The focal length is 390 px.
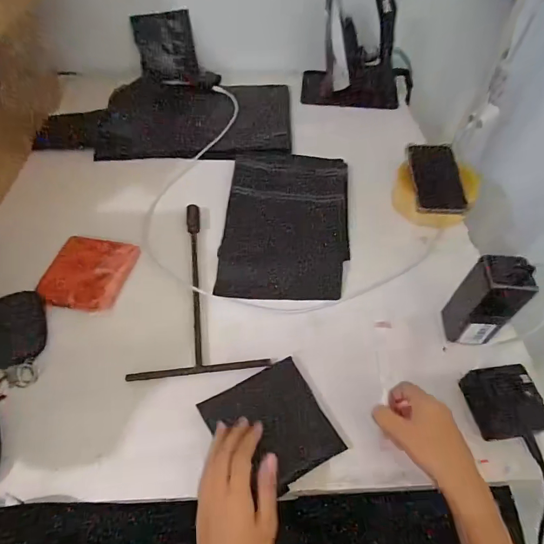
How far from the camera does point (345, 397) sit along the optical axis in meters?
0.472

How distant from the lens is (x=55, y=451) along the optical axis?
0.429 m

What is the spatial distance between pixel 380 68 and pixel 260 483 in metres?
0.834

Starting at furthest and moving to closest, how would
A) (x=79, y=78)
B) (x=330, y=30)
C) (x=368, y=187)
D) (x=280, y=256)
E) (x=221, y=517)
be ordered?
1. (x=79, y=78)
2. (x=330, y=30)
3. (x=368, y=187)
4. (x=280, y=256)
5. (x=221, y=517)

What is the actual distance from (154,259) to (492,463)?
1.720ft

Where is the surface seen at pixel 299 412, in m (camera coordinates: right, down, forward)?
(0.033, 0.168, 0.458)

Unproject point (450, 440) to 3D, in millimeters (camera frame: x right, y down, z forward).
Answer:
(177, 167, 384)

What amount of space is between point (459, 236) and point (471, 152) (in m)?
0.332

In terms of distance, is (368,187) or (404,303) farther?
(368,187)

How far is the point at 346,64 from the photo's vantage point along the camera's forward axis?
841 millimetres

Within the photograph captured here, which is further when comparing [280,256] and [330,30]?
[330,30]

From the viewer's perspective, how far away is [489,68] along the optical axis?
828 millimetres

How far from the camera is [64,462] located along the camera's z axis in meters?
0.425

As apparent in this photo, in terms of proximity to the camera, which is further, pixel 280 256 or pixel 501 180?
pixel 501 180

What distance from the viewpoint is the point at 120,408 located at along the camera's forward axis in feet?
1.517

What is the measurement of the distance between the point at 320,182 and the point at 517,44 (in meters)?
0.469

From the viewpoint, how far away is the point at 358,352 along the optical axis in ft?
1.683

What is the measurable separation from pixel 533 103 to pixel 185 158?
670mm

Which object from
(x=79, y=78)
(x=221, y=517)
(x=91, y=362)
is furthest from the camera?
(x=79, y=78)

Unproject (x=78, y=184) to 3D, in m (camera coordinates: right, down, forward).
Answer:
(-0.342, -0.153, 0.680)

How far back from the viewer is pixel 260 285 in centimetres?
58.2

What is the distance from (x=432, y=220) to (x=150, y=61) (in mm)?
728

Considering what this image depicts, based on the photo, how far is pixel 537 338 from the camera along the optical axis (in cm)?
70.5
